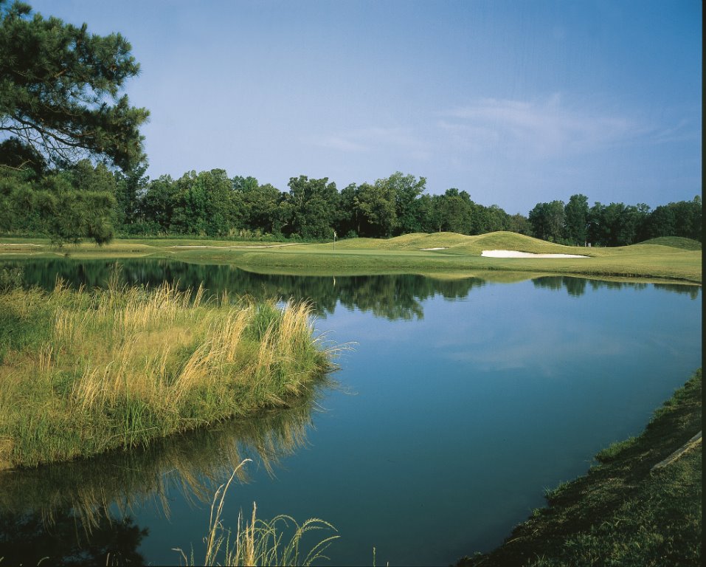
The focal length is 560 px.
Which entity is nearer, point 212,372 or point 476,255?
point 212,372

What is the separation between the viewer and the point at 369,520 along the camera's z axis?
584cm

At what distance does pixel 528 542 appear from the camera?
5.07 metres

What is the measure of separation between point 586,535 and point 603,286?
1140 inches

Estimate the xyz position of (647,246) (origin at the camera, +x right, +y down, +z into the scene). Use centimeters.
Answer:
(2690, -340, 5150)

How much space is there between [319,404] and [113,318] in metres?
5.48

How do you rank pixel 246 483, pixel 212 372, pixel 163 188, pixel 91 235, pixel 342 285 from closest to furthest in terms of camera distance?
pixel 246 483
pixel 212 372
pixel 91 235
pixel 342 285
pixel 163 188

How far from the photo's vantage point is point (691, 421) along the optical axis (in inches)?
298

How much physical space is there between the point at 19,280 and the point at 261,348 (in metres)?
9.97

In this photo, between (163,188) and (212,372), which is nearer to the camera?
(212,372)

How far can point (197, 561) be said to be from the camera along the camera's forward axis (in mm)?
5027

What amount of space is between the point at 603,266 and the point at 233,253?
2887cm

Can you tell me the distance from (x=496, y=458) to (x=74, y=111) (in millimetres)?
11732

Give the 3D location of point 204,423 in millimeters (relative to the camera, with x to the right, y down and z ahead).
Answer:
(-2232, 2105, 8484)

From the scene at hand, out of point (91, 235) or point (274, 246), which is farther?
point (274, 246)

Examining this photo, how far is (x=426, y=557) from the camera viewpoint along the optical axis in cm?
522

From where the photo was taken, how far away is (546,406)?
9.84 metres

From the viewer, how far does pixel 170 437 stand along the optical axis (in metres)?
7.97

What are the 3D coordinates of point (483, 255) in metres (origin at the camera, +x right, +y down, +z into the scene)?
(11.13, -2.36, 48.03)

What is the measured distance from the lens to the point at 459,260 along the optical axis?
41.5m

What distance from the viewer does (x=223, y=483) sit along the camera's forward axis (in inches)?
261

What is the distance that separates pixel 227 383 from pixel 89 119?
7976mm

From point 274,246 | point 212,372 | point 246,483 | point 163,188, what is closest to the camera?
point 246,483
